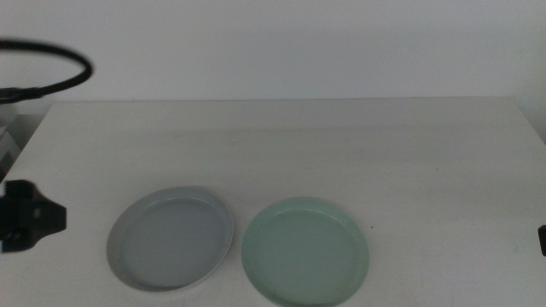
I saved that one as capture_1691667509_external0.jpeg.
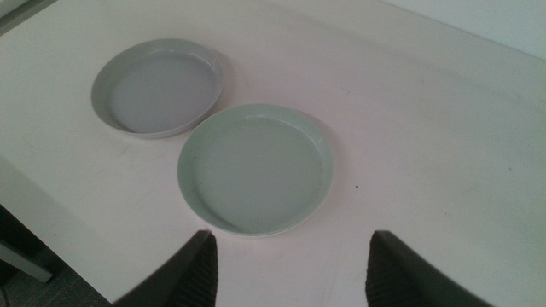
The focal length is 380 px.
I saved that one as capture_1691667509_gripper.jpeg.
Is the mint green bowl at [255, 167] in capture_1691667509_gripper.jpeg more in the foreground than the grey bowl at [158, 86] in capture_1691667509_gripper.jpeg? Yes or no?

Yes.

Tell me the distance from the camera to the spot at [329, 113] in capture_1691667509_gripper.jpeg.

50.7 cm.

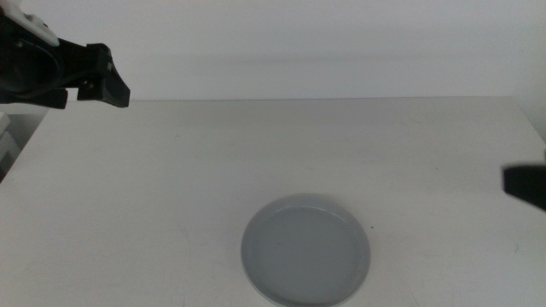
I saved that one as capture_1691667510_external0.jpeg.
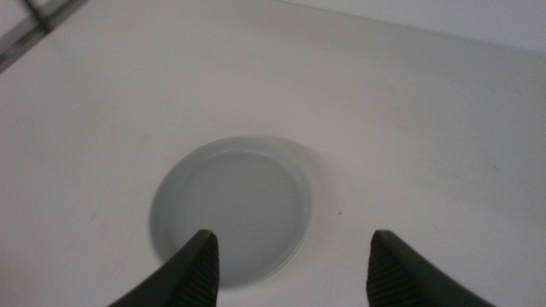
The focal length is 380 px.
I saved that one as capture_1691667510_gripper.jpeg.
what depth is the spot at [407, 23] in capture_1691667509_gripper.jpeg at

59.2 cm.

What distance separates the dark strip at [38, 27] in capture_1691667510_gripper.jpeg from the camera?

73.0 cm.

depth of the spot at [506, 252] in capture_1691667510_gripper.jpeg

38.1 cm.

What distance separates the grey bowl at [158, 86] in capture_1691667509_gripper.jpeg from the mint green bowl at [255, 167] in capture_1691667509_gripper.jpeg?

20.7 cm.

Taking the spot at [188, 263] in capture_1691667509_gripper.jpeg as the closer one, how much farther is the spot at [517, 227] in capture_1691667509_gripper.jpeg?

31.8 cm.

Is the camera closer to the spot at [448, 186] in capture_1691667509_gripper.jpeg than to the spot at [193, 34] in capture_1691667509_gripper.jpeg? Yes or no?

Yes.

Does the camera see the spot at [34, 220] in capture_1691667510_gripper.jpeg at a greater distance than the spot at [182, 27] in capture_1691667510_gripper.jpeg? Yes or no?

No.

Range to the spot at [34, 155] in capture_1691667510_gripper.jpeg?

55.2 cm.

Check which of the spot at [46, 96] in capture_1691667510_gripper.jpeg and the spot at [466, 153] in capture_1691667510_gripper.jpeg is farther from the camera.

The spot at [46, 96] in capture_1691667510_gripper.jpeg.

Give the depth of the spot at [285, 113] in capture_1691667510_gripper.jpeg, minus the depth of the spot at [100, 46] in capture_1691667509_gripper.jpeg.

-10.8 cm.

